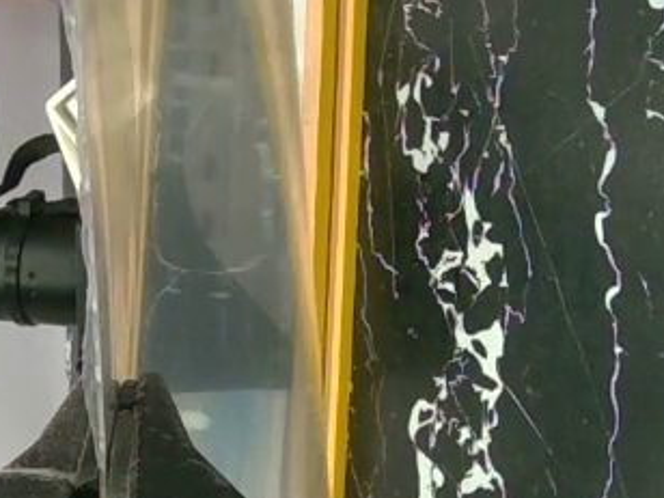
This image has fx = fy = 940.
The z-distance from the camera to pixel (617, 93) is 30.8 centimetres.
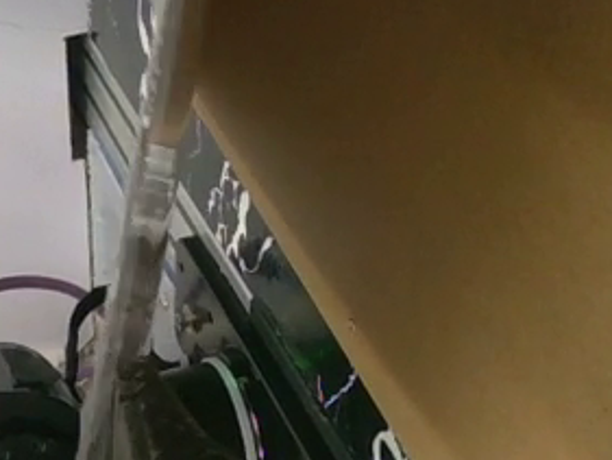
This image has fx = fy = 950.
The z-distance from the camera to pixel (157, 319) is 52.8 centimetres.
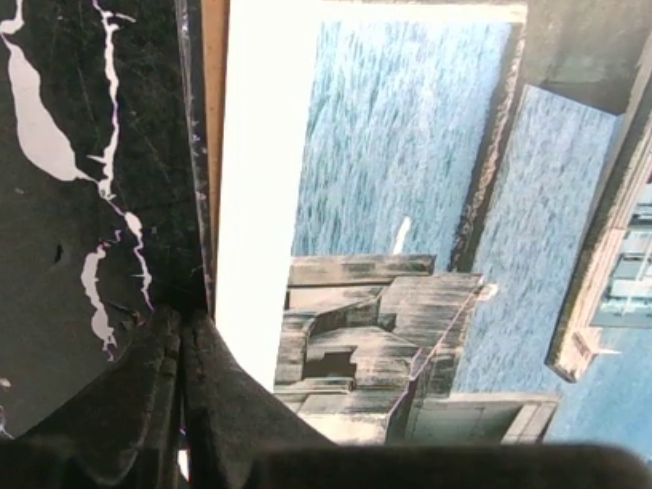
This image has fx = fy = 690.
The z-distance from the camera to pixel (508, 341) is 16.4 centimetres.
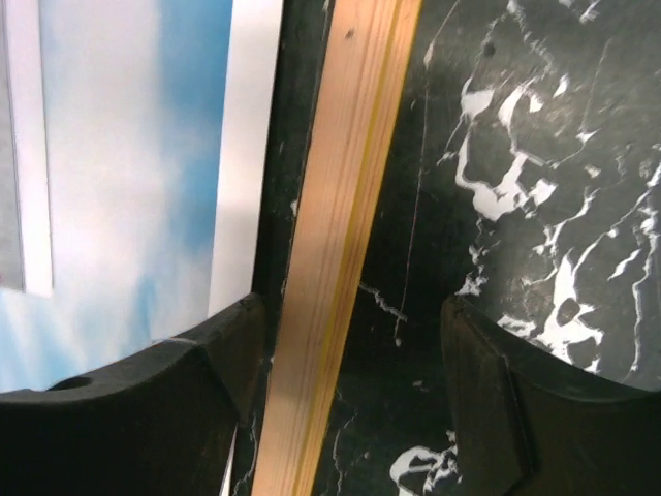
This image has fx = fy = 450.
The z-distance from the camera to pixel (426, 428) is 16.4 centimetres.
